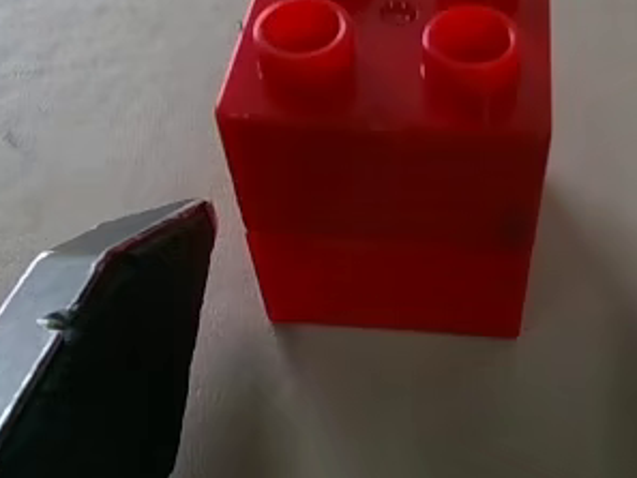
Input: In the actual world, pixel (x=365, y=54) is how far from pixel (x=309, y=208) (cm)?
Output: 1.8 centimeters
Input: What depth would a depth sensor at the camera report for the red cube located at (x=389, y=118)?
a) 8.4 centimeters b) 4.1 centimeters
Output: a
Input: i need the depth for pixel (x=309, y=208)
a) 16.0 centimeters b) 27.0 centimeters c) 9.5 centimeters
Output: c
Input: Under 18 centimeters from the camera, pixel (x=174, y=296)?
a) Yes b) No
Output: a
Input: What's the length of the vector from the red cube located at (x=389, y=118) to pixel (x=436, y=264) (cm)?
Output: 2.1 centimeters
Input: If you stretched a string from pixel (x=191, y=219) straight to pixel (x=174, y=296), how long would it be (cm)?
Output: 0.9 centimeters
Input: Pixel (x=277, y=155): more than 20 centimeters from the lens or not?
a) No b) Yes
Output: a
